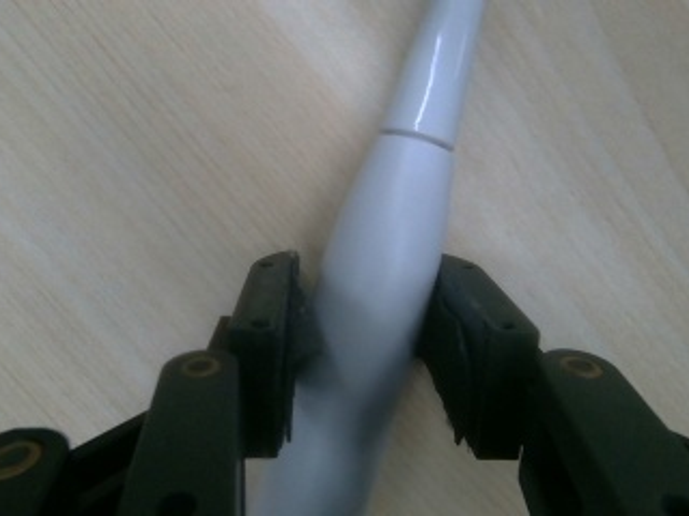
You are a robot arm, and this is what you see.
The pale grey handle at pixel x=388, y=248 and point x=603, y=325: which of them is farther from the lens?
point x=603, y=325
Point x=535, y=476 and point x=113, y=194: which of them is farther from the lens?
point x=113, y=194
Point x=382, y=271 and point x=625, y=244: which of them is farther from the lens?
point x=625, y=244
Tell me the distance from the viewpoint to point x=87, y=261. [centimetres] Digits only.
11.3
